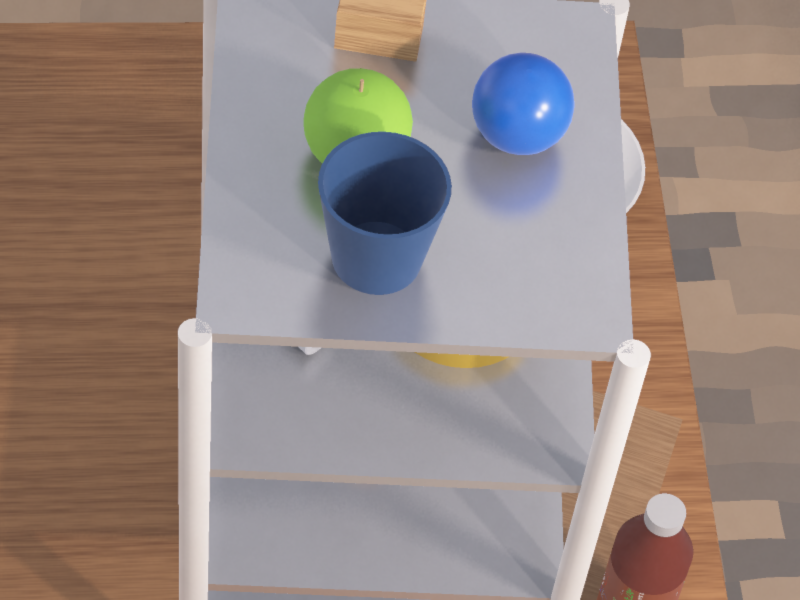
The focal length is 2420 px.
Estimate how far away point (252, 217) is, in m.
1.547
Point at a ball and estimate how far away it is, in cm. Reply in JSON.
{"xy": [523, 103], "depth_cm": 154.1}
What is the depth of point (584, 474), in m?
1.632
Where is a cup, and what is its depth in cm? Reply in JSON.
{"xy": [382, 202], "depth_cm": 153.5}
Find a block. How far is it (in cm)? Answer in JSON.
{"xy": [380, 27], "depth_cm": 160.7}
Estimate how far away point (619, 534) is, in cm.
186.0
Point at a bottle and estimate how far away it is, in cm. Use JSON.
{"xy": [650, 554], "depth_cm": 183.1}
